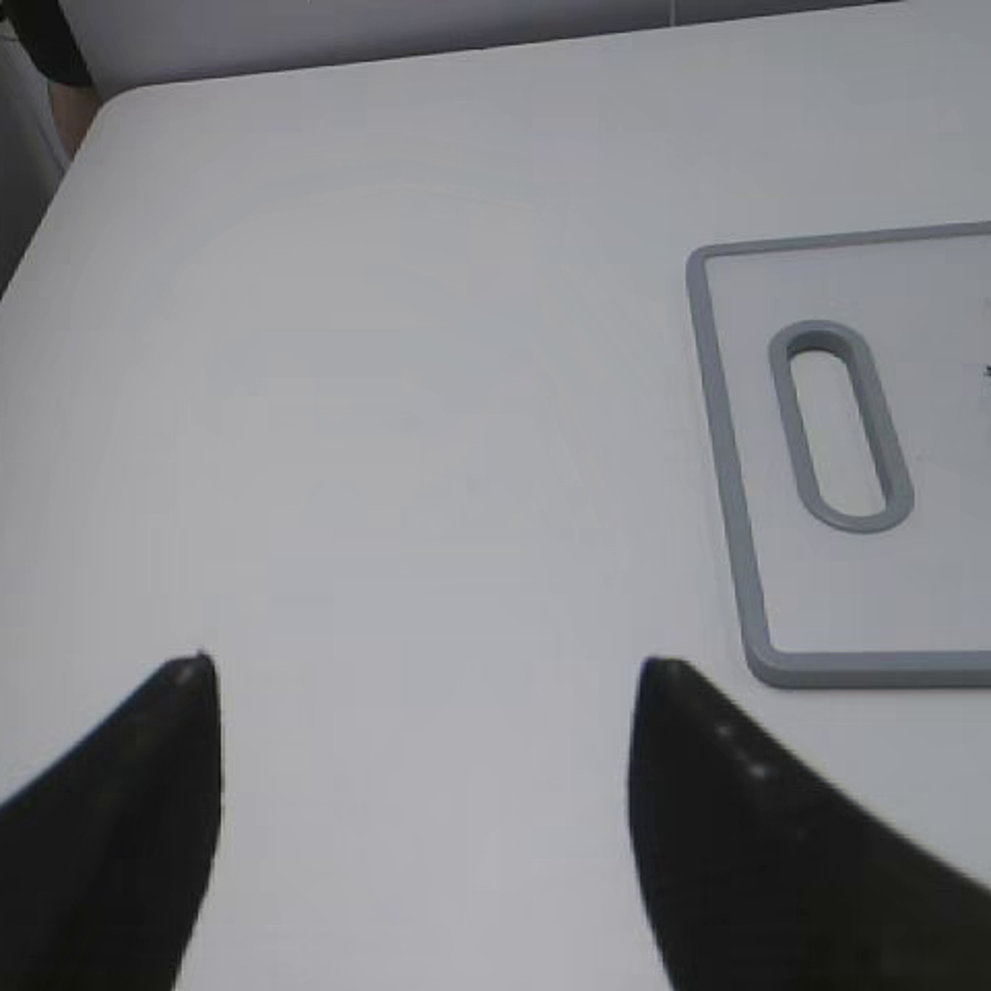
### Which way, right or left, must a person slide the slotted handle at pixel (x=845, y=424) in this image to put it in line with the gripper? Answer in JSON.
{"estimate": "left"}

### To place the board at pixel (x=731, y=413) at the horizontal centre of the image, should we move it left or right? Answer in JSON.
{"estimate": "left"}

